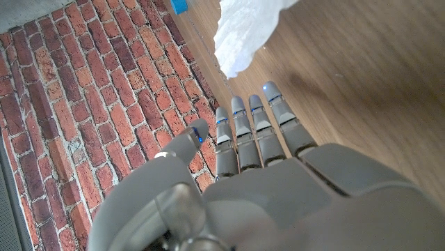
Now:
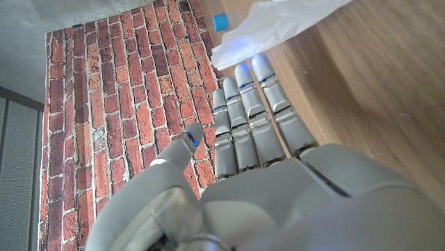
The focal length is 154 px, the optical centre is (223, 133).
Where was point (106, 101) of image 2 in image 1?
[74, 109]
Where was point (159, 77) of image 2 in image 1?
[127, 73]
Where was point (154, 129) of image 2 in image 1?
[134, 128]
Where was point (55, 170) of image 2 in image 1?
[35, 193]
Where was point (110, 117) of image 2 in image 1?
[83, 125]
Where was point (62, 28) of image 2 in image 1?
out of view
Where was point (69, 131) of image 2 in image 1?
[39, 150]
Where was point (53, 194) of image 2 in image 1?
[41, 217]
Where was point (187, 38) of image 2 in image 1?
[148, 25]
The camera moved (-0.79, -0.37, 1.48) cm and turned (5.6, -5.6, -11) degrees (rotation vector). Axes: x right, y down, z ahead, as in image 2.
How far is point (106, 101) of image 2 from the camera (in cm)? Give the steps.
Same point in image 1: (74, 109)
Lens distortion: small
With the camera's turn undone = (74, 109) rotated by (-5.6, 5.6, 11) degrees = (108, 102)
Parallax in x = 108 - 106 = 2 px, too small to triangulate
Depth by eye ≈ 72.3 cm
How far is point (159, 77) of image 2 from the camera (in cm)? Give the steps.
Same point in image 1: (127, 73)
Lens distortion: small, but non-square pixels can throw off triangulation
Depth by eye ≈ 75.0 cm
